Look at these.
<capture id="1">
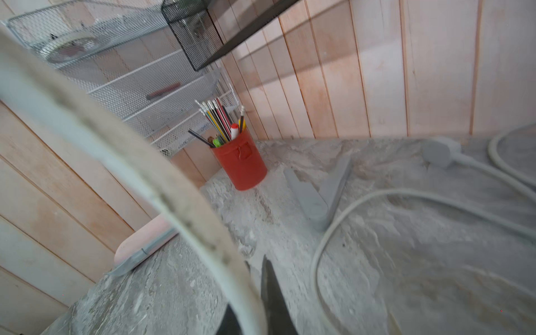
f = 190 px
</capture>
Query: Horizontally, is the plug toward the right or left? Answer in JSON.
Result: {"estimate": "right"}
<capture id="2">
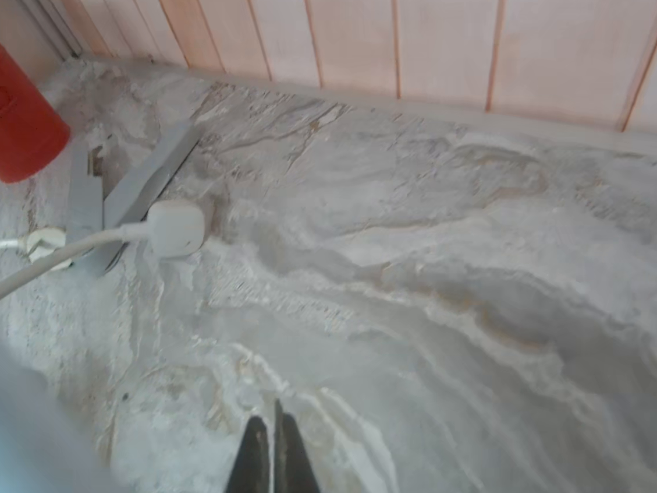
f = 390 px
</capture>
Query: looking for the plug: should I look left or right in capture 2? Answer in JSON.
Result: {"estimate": "left"}
